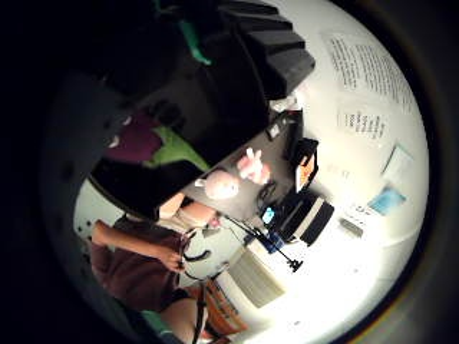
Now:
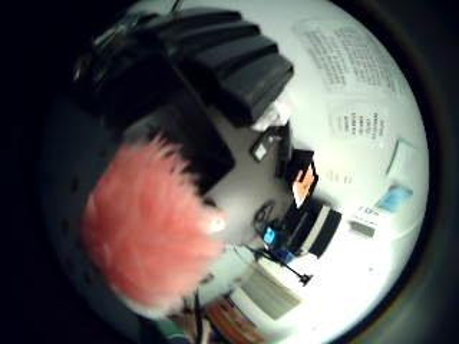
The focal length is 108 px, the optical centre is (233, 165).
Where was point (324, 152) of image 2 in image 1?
[328, 144]
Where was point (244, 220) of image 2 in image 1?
[250, 194]
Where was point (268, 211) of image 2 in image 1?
[271, 190]
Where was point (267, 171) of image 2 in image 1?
[276, 150]
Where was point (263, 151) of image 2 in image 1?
[276, 130]
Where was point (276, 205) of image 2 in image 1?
[278, 186]
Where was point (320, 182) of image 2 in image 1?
[319, 173]
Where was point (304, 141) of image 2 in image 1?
[312, 129]
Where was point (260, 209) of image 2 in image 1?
[264, 187]
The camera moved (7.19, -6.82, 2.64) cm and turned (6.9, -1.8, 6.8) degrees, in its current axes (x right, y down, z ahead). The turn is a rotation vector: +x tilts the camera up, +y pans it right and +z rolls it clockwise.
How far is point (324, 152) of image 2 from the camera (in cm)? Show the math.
In image 1: (328, 144)
Lens distortion: too large to triangulate
Depth by eye ≈ 47.2 cm
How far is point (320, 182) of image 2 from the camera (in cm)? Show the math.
In image 1: (319, 173)
Lens distortion: too large to triangulate
Depth by eye ≈ 72.1 cm
